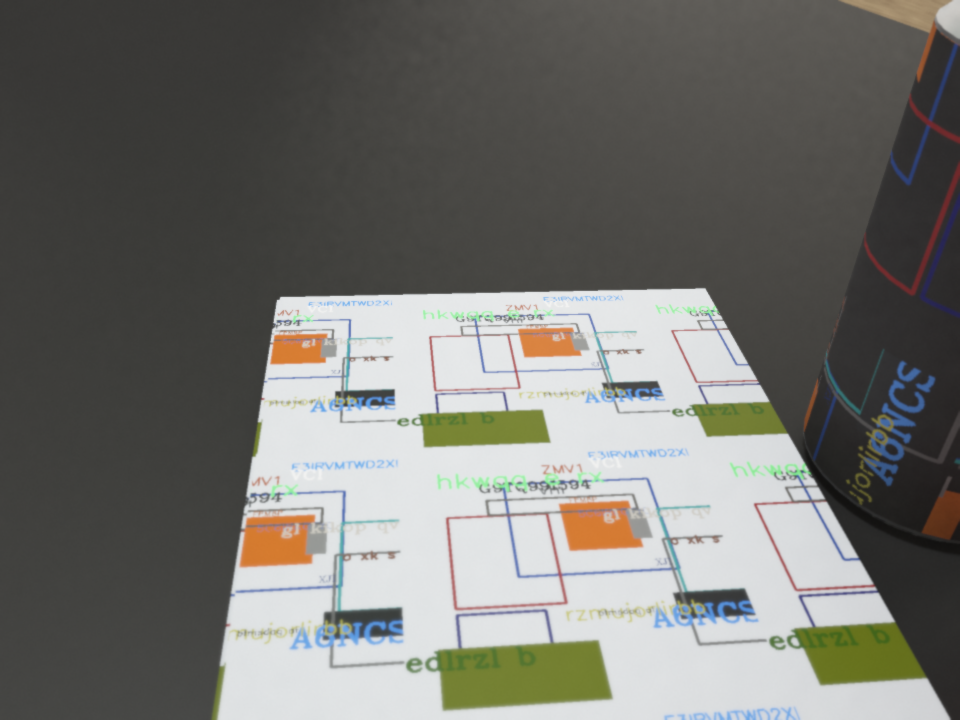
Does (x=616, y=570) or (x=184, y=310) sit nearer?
(x=616, y=570)

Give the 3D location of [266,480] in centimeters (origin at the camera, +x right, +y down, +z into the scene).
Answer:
(-5.0, 2.8, 21.1)

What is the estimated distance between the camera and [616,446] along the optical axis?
22.5 centimetres

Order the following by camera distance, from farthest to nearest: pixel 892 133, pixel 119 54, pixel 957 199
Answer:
1. pixel 119 54
2. pixel 892 133
3. pixel 957 199

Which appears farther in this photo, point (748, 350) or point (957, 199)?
point (748, 350)

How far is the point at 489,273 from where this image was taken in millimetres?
330

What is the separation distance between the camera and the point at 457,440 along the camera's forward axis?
8.86 inches

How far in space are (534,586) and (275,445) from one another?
7.5 centimetres

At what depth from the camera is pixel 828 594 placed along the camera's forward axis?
0.622 ft

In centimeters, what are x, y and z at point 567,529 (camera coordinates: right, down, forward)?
(2.0, 3.8, 20.2)

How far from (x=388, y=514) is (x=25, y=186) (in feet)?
0.86

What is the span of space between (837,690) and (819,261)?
21.2cm

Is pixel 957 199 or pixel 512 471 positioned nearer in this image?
pixel 957 199

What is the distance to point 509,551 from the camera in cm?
19.6

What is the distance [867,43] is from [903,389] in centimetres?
45.6

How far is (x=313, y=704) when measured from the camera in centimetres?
16.4

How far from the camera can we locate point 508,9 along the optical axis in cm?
61.8

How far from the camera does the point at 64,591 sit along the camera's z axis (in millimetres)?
207

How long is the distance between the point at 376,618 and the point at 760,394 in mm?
124

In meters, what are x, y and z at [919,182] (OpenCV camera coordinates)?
(0.095, -0.038, 0.194)

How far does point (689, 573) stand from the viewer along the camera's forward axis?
0.19 m

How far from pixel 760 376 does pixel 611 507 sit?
10.0cm

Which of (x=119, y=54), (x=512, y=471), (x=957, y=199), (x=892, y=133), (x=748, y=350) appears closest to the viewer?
(x=957, y=199)
